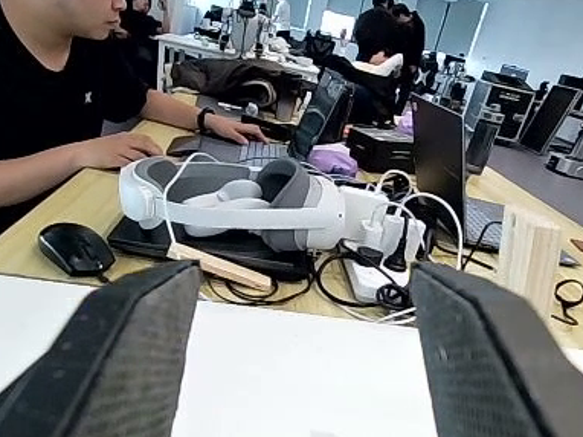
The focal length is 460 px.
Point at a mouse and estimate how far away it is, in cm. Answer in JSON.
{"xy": [74, 248], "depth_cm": 53.3}
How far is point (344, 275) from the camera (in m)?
0.665
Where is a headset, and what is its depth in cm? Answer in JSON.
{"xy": [298, 210], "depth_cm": 58.4}
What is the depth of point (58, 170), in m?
0.827
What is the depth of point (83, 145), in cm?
84.5
